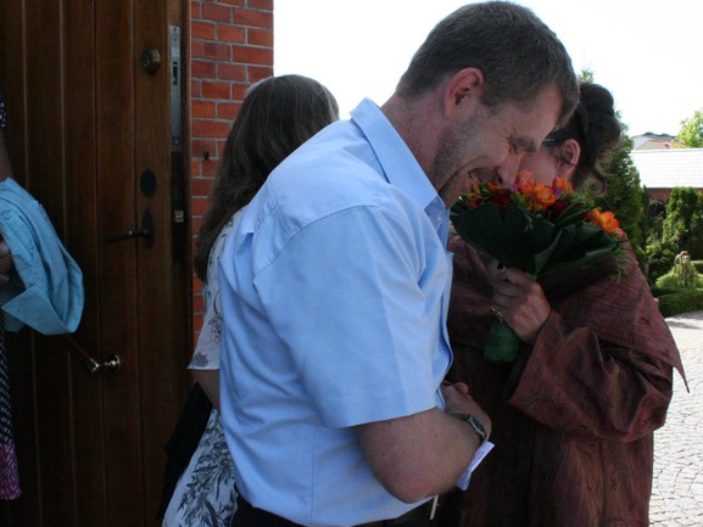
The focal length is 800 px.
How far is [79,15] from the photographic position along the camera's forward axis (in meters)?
3.11

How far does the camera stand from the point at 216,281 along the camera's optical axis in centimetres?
218

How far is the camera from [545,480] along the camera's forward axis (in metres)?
2.12

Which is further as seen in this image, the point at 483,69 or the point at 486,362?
the point at 486,362

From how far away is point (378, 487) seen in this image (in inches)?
58.5

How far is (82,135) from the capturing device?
3143mm

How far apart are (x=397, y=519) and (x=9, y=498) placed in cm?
202

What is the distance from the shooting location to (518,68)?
1514 millimetres

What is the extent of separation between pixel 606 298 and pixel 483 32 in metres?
0.93

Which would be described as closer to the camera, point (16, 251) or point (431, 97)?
point (431, 97)

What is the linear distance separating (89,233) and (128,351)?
0.51 metres

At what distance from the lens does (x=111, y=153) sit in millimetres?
3029

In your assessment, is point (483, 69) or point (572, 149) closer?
point (483, 69)

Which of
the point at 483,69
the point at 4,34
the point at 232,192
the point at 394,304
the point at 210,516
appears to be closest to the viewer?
the point at 394,304

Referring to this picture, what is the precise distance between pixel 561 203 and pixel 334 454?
972mm

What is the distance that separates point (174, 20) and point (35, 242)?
0.96m

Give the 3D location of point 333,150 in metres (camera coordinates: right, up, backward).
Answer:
(-0.03, 0.20, -1.41)

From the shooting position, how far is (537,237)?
1.97 m

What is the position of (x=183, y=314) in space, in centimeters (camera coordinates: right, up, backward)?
(-62, -19, -293)

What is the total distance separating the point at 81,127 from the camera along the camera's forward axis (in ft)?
10.3

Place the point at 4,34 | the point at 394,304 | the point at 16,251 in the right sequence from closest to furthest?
1. the point at 394,304
2. the point at 16,251
3. the point at 4,34

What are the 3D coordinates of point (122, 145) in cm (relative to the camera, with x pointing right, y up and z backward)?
(-86, 44, -297)

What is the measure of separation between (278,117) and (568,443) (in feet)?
4.01
